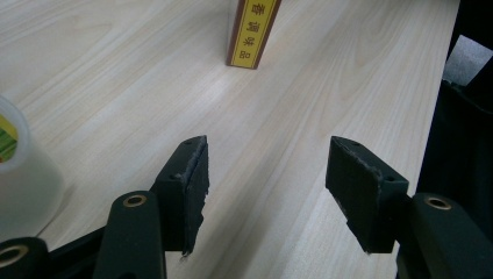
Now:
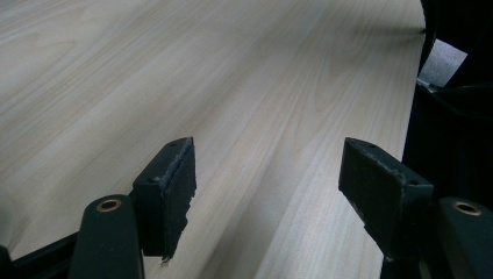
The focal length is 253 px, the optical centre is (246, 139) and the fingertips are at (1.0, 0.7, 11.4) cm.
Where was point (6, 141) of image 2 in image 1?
[53, 113]
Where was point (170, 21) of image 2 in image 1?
[200, 7]
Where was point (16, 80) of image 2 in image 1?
[61, 59]
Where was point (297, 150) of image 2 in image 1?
[321, 135]
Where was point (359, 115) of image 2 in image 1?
[384, 104]
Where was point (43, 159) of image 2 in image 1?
[86, 132]
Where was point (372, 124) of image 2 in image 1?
[396, 114]
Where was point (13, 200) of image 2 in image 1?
[61, 167]
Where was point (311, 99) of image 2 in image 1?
[336, 87]
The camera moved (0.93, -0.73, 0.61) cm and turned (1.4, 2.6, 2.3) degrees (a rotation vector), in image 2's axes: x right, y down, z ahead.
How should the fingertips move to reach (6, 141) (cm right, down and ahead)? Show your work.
Match in image 1: (53, 113)
Lens distortion: small
Corrected for the turn = (53, 113) rotated by (-1.4, -2.6, -2.3) degrees = (34, 127)
Shift in x = 34 - 6 = 28 px
Pixels from centre = 34 - 246 = -212 px
Depth = (focal length × move right - pixels from centre × move ahead) / shift = (253 × 0.93 - (-212) × 0.61) / 28 = (235.29 - (-129.32)) / 28 = 364.61 / 28 = 13.0 cm
Right of the camera ≈ -12.5 cm
Down from the camera ≈ 0.1 cm
From the fingertips = (right, down, depth) - fingertips = (-12.5, 0.1, 13.0) - (1.0, 0.7, 11.4) = (-13.5, -0.6, 1.6) cm
Would the fingertips close on that exact spot? no
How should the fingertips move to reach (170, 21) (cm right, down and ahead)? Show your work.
Match in image 1: (200, 7)
Lens distortion: small
Corrected for the turn = (200, 7) rotated by (-1.4, -2.6, -2.3) degrees = (184, 16)
Shift in x = 184 - 170 = 14 px
Pixels from centre = 184 - 246 = -62 px
Depth = (focal length × move right - pixels from centre × move ahead) / shift = (253 × 0.93 - (-62) × 0.61) / 14 = (235.29 - (-37.82)) / 14 = 273.11 / 14 = 19.5 cm
Right of the camera = (x - centre x) × depth / focal length = (170 - 246) × 19.5 / 253 = -5.9 cm
Down from the camera = (y - centre y) × depth / focal length = (21 - 139) × 19.5 / 253 = -9.1 cm
From the fingertips = (right, down, depth) - fingertips = (-5.9, -9.1, 19.5) - (1.0, 0.7, 11.4) = (-6.9, -9.8, 8.1) cm
Would the fingertips close on that exact spot? no
